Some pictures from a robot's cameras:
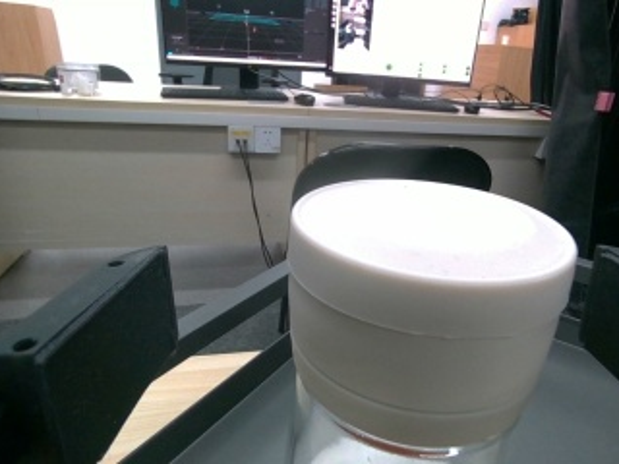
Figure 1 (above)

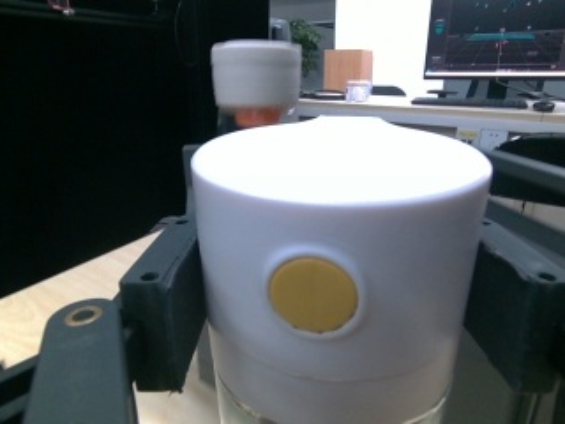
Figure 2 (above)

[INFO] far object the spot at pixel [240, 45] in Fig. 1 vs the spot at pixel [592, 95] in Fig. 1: spot at pixel [240, 45] in Fig. 1
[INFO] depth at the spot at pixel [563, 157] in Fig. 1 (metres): 1.3
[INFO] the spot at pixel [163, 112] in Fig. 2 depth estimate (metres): 1.7
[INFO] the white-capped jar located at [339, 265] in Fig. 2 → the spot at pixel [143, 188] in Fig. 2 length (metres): 1.7
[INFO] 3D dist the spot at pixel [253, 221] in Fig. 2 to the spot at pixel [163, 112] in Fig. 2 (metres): 1.7
